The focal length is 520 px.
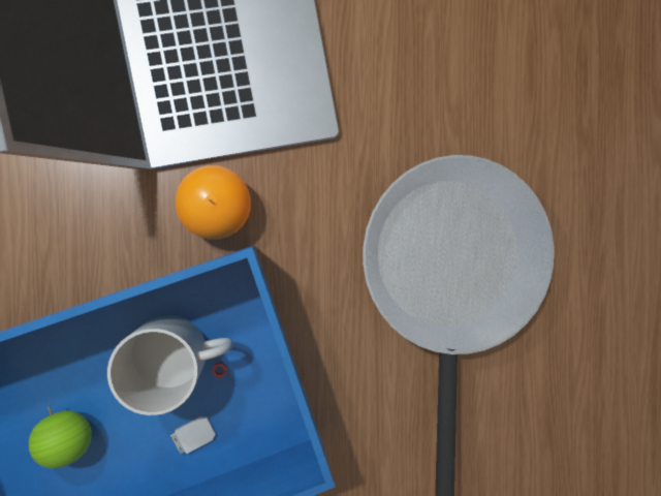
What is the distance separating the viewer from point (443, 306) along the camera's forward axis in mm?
661

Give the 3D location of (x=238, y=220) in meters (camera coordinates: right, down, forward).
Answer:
(-0.102, -0.030, 0.569)

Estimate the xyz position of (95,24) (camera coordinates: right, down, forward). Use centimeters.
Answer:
(-24.7, -23.5, 54.1)

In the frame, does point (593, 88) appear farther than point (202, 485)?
Yes

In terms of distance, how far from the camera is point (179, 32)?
602mm

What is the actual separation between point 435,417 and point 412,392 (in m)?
0.046

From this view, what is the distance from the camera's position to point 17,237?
23.47 inches

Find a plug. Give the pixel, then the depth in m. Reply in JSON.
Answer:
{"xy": [193, 435], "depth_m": 0.617}

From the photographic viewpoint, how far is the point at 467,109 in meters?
0.663

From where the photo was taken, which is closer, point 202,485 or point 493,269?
point 202,485

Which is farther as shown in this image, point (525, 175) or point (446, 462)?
point (525, 175)

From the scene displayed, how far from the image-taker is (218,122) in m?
0.610

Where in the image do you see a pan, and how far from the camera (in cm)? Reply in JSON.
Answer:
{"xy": [457, 269], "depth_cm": 66.2}

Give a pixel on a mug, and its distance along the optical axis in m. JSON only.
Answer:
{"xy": [160, 364], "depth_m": 0.614}

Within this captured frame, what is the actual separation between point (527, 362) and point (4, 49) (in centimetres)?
66.4

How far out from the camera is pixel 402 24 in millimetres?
649

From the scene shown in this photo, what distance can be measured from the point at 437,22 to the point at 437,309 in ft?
1.200

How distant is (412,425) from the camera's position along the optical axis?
664 millimetres

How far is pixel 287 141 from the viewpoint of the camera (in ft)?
2.041

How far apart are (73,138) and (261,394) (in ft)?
1.170
